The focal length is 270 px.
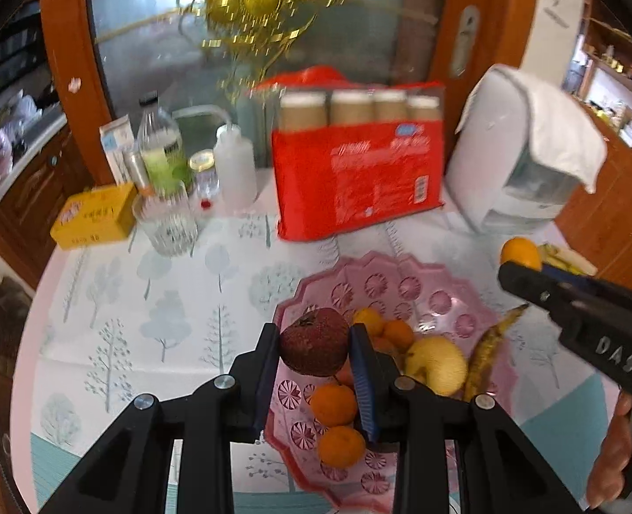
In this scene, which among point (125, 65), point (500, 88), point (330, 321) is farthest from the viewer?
point (125, 65)

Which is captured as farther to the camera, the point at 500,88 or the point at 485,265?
the point at 485,265

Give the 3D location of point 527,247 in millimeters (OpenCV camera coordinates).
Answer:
(128, -6, 127)

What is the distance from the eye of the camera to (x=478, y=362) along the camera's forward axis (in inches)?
9.02

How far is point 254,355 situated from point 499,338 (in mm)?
256

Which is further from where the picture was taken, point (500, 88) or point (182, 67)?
point (182, 67)

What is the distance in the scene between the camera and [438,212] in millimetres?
461

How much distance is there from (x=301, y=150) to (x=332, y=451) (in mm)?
310

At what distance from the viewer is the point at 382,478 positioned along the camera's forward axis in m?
0.184

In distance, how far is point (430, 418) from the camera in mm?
60

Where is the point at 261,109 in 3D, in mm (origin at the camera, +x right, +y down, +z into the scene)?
(-98, -271, 436)

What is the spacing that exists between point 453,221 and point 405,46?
0.338 meters

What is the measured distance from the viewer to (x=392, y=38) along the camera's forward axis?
34.6 cm

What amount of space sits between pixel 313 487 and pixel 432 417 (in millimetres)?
171

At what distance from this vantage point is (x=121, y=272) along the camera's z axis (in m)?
0.339

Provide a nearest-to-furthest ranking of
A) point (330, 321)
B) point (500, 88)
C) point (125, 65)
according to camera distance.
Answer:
point (330, 321), point (500, 88), point (125, 65)

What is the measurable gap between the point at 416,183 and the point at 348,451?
1.201 ft

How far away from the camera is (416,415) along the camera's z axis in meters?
0.063

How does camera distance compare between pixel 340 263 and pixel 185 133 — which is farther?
pixel 185 133

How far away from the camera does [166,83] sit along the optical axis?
0.359 metres

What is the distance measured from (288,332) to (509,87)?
0.427m

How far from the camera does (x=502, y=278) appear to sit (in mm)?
134

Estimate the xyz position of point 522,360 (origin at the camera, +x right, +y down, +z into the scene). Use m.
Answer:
(0.309, 0.151, 0.294)
